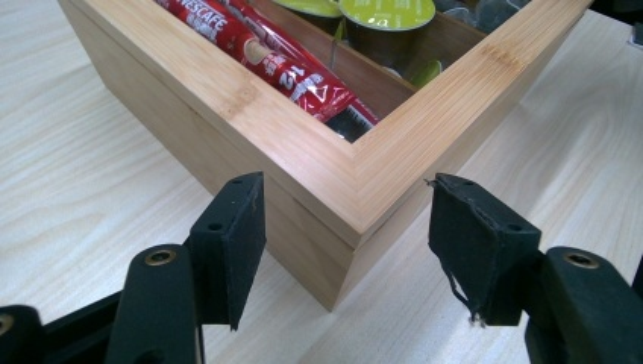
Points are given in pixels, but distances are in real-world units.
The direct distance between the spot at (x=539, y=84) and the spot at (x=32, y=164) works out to 38.3cm.
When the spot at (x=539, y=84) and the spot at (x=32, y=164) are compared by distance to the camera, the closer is the spot at (x=32, y=164).
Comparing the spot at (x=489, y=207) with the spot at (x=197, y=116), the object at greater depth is the spot at (x=197, y=116).
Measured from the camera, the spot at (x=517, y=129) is 24.8cm away.
